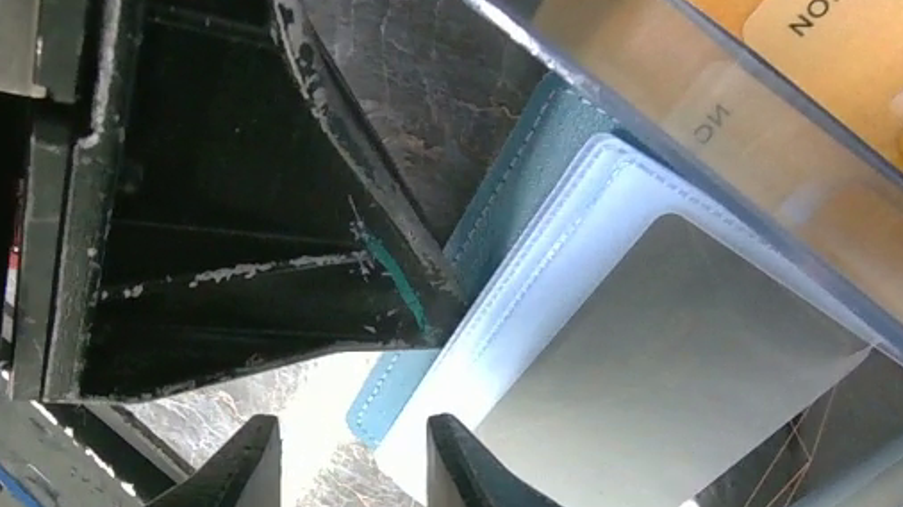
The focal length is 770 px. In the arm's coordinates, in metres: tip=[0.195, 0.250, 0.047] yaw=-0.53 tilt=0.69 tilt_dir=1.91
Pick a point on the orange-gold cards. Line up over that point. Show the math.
Orange-gold cards: pixel (893, 34)
Going straight down, the gripper lands at: (444, 350)
Error right in the picture ≈ 0.070 m
Error up in the picture ≈ 0.072 m
Picture right, in the arm's axes = (cos(yaw), sin(yaw)) = (cos(-0.53), sin(-0.53)) = (0.863, -0.506)
Picture up, in the arm's axes = (-sin(yaw), cos(yaw)) = (0.506, 0.863)
Move = error right × picture right + error up × picture up = 0.070 × (0.863, -0.506) + 0.072 × (0.506, 0.863) = (0.097, 0.027) m
New position = tip + move = (0.195, 0.250) + (0.097, 0.027) = (0.292, 0.277) m
Distance to move = √(0.097² + 0.027²) = 0.101 m
Lined up before the move (within 0.02 m)? 0.101 ≥ 0.02, so no
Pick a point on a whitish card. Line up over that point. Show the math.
Whitish card: pixel (679, 374)
Going straight down, the gripper lands at: (444, 350)
Error right in the picture ≈ 0.051 m
Error up in the picture ≈ 0.009 m (as if seen from straight overhead; perspective puts the point's pixel below the landing spot)
Picture right, in the arm's axes = (cos(yaw), sin(yaw)) = (cos(-0.53), sin(-0.53)) = (0.863, -0.506)
Picture up, in the arm's axes = (-sin(yaw), cos(yaw)) = (0.506, 0.863)
Move = error right × picture right + error up × picture up = 0.051 × (0.863, -0.506) + 0.009 × (0.506, 0.863) = (0.049, -0.018) m
New position = tip + move = (0.195, 0.250) + (0.049, -0.018) = (0.244, 0.232) m
Distance to move = √(0.049² + (-0.018)²) = 0.052 m
Lined up before the move (within 0.02 m)? 0.052 ≥ 0.02, so no
